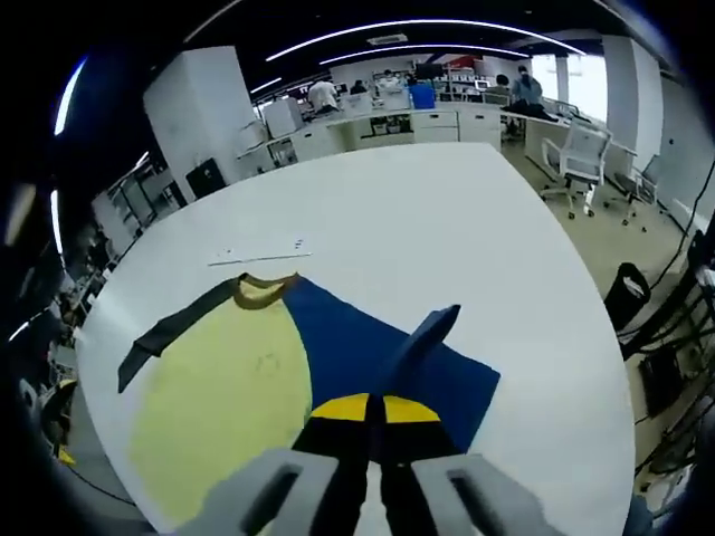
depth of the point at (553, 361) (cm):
18
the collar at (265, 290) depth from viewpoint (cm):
34
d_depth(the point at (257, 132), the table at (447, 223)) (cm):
150
